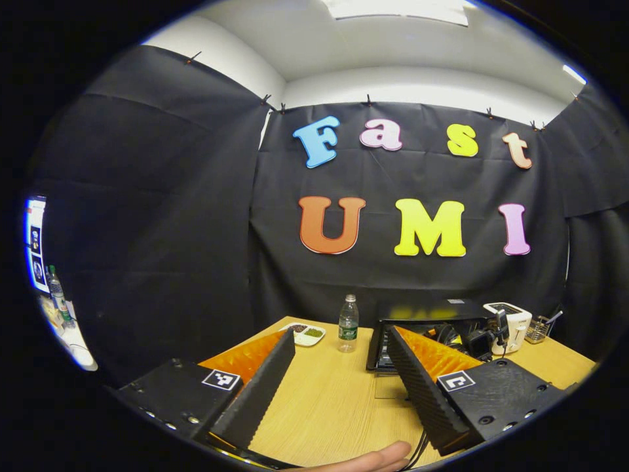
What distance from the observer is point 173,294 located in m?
0.630

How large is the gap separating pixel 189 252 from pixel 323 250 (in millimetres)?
572

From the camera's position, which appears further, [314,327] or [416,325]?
[314,327]

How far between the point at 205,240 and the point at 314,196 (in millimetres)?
544

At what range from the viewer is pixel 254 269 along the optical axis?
982 millimetres

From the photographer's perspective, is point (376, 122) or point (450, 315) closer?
point (450, 315)

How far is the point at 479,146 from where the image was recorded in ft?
2.446

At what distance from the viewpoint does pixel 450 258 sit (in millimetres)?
748

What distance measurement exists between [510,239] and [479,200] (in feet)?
0.866

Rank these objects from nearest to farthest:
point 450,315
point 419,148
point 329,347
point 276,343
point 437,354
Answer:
1. point 437,354
2. point 276,343
3. point 450,315
4. point 329,347
5. point 419,148

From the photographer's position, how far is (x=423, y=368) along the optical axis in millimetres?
73

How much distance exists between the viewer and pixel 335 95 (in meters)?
1.082

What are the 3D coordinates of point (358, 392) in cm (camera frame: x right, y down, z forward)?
(7.9, 39.4, 33.5)

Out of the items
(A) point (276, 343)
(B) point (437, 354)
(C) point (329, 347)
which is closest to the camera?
(B) point (437, 354)

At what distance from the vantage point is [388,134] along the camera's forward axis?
35.90 inches

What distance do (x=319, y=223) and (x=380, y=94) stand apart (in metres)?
1.002

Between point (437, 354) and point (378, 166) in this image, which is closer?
point (437, 354)

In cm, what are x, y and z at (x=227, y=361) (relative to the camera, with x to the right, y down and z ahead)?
(-5.2, 7.8, 9.0)

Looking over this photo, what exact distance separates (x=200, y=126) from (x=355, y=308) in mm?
979

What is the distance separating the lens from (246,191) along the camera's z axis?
3.042ft

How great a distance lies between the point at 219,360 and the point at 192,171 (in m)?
0.826

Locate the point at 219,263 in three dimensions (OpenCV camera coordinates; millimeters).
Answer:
(-404, 125, 812)

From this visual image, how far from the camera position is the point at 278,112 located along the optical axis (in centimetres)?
108.3
